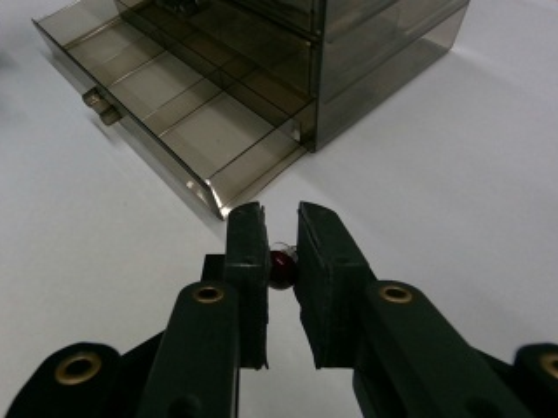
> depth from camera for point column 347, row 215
199 millimeters.
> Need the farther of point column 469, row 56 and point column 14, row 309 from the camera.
Point column 469, row 56.
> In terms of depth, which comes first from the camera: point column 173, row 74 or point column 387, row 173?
Point column 387, row 173.
